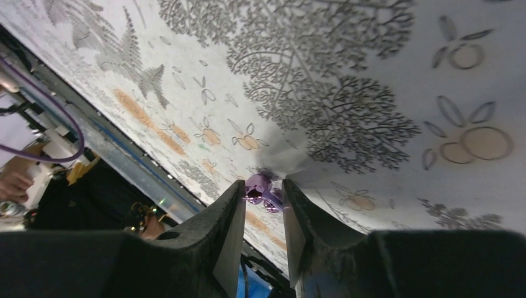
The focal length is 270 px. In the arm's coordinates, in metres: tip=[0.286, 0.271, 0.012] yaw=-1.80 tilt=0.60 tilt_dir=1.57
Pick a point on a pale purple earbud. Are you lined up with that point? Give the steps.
Pale purple earbud: at (257, 188)
Going straight down, the gripper lands at: (272, 173)
Gap right in the picture ≈ -0.004 m
Gap up in the picture ≈ -0.007 m
Picture right, in the arm's axes = (cos(yaw), sin(yaw)) = (cos(-1.80), sin(-1.80)) = (-0.227, -0.974)
Picture up, in the arm's axes = (-sin(yaw), cos(yaw)) = (0.974, -0.227)
Move = gap right · picture right + gap up · picture up = -0.004 · (-0.227, -0.974) + (-0.007) · (0.974, -0.227) = (-0.006, 0.005) m
Target = tip + move = (0.286, 0.271) + (-0.006, 0.005) = (0.280, 0.276) m
Length of the move = √((-0.006)² + 0.005²) = 0.008 m
Lined up (within 0.02 m)? 0.008 < 0.02, so yes
